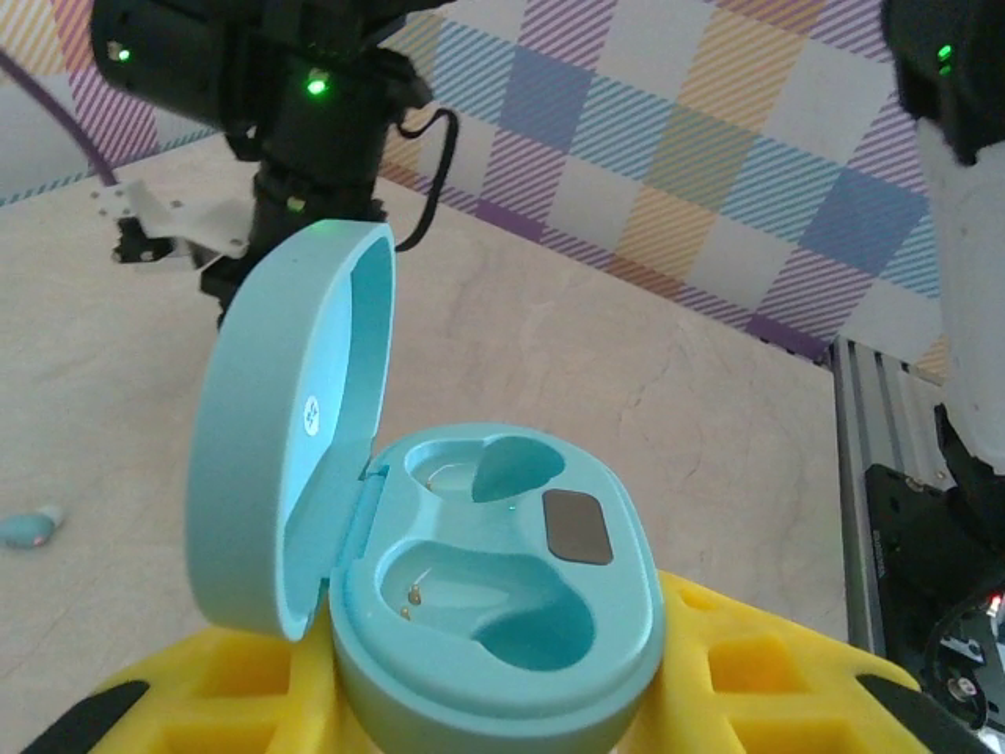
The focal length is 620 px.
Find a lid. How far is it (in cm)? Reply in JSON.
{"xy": [299, 365], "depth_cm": 5.4}
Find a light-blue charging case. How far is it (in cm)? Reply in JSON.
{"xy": [479, 558], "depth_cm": 7.5}
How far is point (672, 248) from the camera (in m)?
0.698
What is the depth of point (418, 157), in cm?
75.6
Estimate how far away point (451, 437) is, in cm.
9.9
